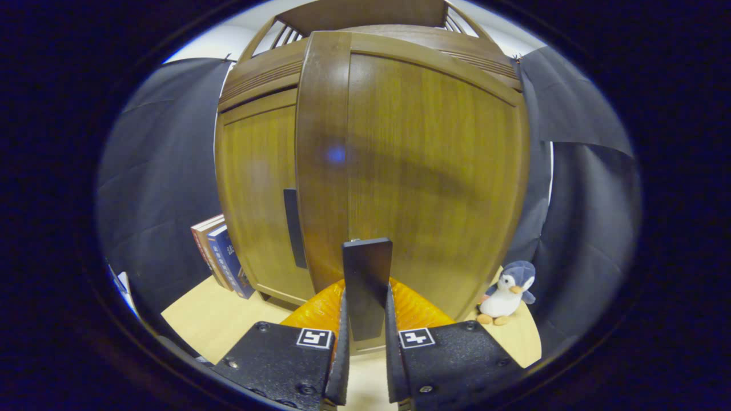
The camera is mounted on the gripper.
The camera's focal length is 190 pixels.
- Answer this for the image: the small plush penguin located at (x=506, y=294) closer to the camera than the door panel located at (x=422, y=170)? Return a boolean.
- false
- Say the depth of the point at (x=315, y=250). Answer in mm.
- approximately 156 millimetres
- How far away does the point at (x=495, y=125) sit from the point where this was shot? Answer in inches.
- approximately 6.3 inches
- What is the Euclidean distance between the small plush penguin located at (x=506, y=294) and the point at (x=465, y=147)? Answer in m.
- approximately 0.420 metres
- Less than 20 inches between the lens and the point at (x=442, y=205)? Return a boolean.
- true
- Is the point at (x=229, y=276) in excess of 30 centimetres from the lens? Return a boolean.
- true
